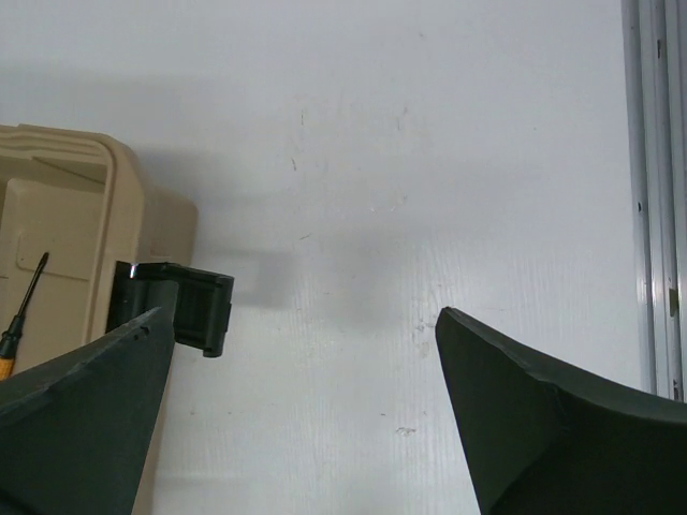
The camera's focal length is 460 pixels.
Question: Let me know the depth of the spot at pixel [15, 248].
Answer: I'd estimate 0.431 m.

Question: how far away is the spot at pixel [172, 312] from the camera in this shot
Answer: It's roughly 0.291 m from the lens.

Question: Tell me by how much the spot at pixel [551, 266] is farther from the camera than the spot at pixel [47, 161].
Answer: 0.134 m, approximately.

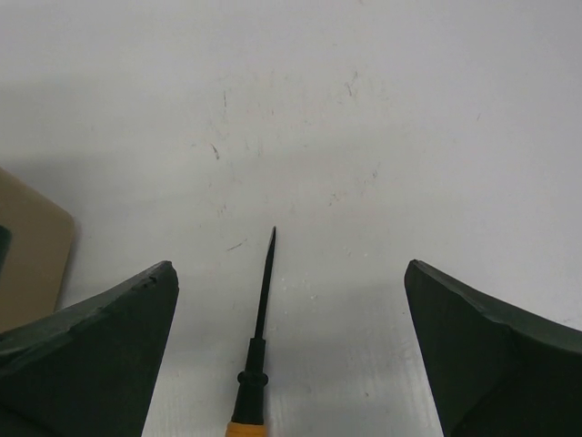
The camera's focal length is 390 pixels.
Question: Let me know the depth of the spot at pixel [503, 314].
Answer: I'd estimate 0.091 m.

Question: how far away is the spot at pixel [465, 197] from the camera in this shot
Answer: It's roughly 0.233 m from the lens.

